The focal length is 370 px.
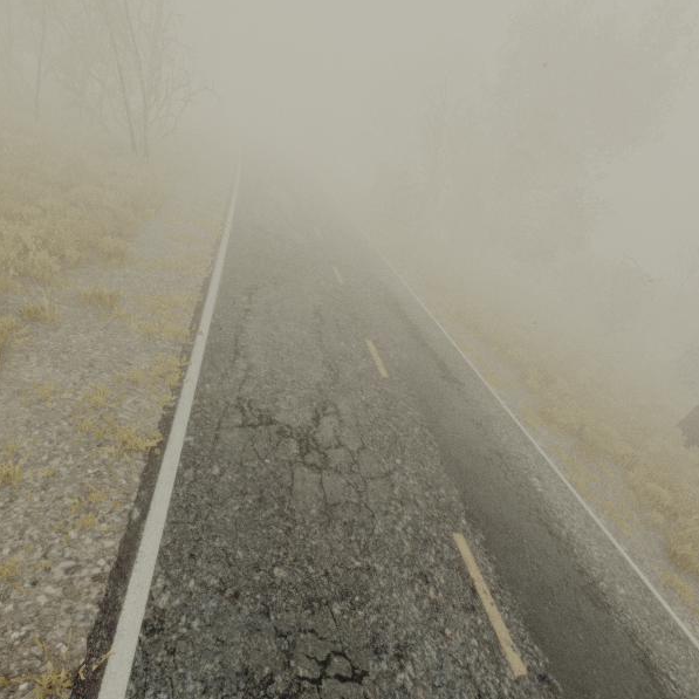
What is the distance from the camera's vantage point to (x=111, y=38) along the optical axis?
11.4 m

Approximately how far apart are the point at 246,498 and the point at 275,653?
1.51 m

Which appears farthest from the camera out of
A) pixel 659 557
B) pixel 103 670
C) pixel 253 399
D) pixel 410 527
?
pixel 659 557

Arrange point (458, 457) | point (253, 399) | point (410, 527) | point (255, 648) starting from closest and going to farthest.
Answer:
point (255, 648)
point (410, 527)
point (253, 399)
point (458, 457)

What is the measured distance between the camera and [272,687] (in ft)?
9.54

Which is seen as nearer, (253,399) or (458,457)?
(253,399)

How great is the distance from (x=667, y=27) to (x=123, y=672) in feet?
113

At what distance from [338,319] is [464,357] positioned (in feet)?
13.8

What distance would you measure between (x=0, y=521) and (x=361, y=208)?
94.3 feet

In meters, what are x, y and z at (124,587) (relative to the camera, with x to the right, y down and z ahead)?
(-1.89, 2.00, 3.14)

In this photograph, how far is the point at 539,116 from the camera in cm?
2264

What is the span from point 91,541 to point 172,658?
4.28ft

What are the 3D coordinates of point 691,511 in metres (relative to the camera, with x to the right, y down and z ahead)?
(7.68, 3.63, 8.36)

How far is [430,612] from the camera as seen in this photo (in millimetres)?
3885

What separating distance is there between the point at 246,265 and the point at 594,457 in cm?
1004

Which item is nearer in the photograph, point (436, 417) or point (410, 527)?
point (410, 527)

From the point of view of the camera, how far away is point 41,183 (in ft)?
30.1

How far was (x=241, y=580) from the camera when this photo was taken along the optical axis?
3.48 m

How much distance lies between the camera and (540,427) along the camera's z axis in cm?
957

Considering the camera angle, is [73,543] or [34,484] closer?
[73,543]

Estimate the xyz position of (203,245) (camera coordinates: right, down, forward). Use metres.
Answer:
(-4.06, -2.89, 10.42)

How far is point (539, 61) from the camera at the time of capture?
23.7 m
